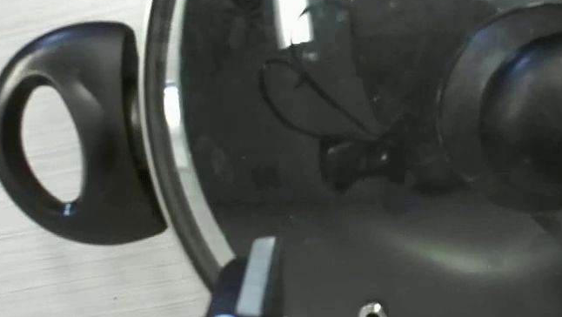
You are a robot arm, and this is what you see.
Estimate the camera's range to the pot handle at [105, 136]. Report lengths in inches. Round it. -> roughly 9 inches
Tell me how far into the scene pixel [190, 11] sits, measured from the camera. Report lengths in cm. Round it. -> roughly 22 centimetres
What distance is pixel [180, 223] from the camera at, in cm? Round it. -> roughly 22 centimetres
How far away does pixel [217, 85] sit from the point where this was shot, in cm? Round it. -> roughly 23 centimetres
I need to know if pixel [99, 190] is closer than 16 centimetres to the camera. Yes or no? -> no
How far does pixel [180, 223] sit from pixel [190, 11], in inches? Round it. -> roughly 3 inches
